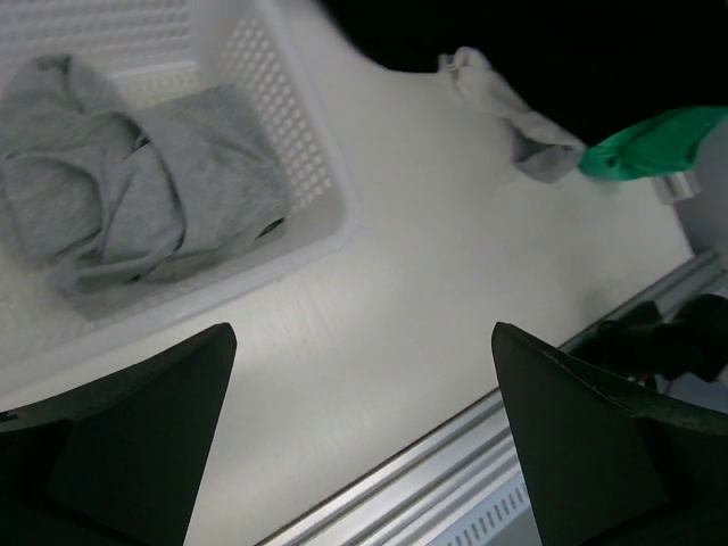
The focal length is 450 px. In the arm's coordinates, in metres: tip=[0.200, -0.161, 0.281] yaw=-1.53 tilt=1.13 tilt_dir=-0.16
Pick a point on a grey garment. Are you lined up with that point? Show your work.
Grey garment: pixel (120, 193)
Spot straight below the gripper: (245, 358)
Error right in the image ≈ -0.103 m
Error up in the image ≈ 0.108 m
Image right, in the arm's axes = (cos(yaw), sin(yaw)) = (cos(-1.53), sin(-1.53)) = (0.041, -0.999)
Image up, in the arm's axes = (-sin(yaw), cos(yaw)) = (0.999, 0.041)
Move = error right · image right + error up · image up = -0.103 · (0.041, -0.999) + 0.108 · (0.999, 0.041) = (0.104, 0.107) m
New position = tip + move = (0.200, -0.161) + (0.104, 0.107) = (0.304, -0.054) m
Distance to move = √(0.104² + 0.107²) = 0.149 m
Lined up (within 0.02 m)? 0.149 ≥ 0.02, so no
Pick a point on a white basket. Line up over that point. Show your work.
White basket: pixel (165, 50)
Spot straight below the gripper: (245, 358)
Error right in the image ≈ -0.088 m
Error up in the image ≈ 0.271 m
Image right, in the arm's axes = (cos(yaw), sin(yaw)) = (cos(-1.53), sin(-1.53)) = (0.041, -0.999)
Image up, in the arm's axes = (-sin(yaw), cos(yaw)) = (0.999, 0.041)
Move = error right · image right + error up · image up = -0.088 · (0.041, -0.999) + 0.271 · (0.999, 0.041) = (0.267, 0.099) m
New position = tip + move = (0.200, -0.161) + (0.267, 0.099) = (0.467, -0.062) m
Distance to move = √(0.267² + 0.099²) = 0.285 m
Already lined up (within 0.02 m)? 0.285 ≥ 0.02, so no
